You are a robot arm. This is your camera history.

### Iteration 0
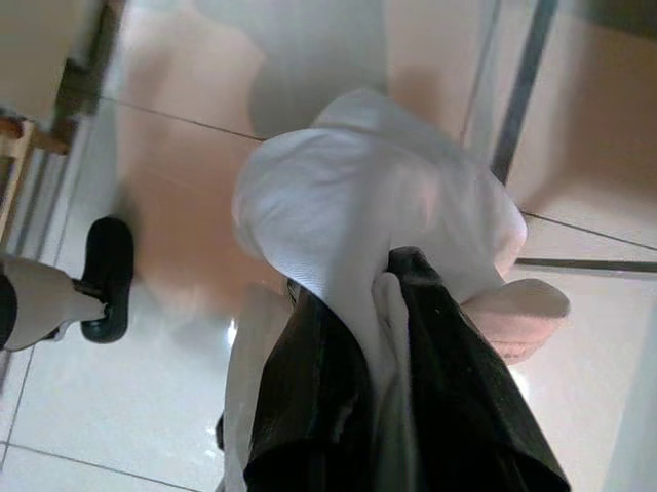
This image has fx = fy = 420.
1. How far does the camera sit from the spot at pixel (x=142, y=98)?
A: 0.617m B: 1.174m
A: 0.617m
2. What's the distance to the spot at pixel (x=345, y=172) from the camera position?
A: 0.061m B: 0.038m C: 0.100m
C: 0.100m

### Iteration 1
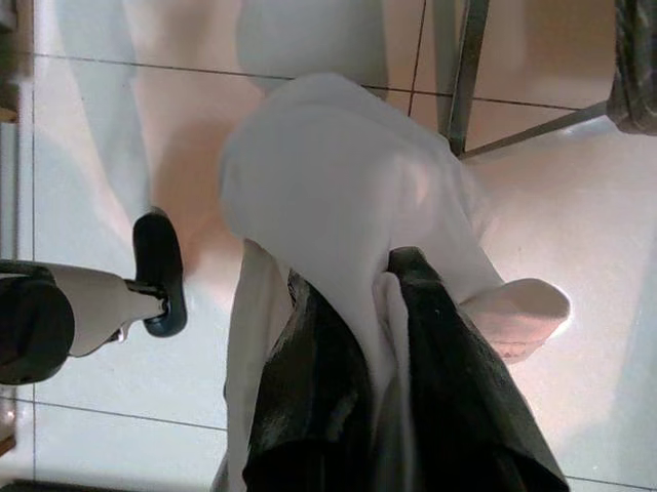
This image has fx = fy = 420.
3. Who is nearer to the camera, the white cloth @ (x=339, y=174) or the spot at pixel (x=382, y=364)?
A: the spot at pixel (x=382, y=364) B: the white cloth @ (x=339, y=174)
A: the spot at pixel (x=382, y=364)
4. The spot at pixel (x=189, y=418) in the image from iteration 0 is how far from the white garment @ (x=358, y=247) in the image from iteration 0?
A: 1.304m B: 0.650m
B: 0.650m
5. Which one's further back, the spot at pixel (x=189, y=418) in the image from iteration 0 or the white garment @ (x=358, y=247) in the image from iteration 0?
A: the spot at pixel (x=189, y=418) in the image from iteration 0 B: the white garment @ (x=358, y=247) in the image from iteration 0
A: the spot at pixel (x=189, y=418) in the image from iteration 0
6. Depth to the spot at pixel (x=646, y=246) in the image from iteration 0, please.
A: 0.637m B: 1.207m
A: 0.637m
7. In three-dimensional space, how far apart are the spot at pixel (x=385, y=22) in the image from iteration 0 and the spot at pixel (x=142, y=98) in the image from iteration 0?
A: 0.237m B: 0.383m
B: 0.383m
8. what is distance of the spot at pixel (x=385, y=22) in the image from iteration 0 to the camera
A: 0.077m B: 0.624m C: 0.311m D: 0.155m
B: 0.624m
